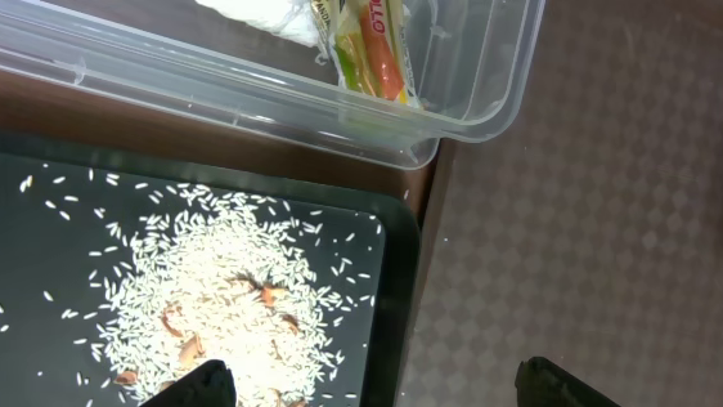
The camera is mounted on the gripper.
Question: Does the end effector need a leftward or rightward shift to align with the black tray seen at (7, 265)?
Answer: left

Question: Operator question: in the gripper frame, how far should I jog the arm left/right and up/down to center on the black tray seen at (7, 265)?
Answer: 194mm left / 41mm down

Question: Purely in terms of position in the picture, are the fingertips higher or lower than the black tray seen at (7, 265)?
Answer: lower

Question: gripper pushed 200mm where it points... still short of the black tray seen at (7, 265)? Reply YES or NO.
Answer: NO

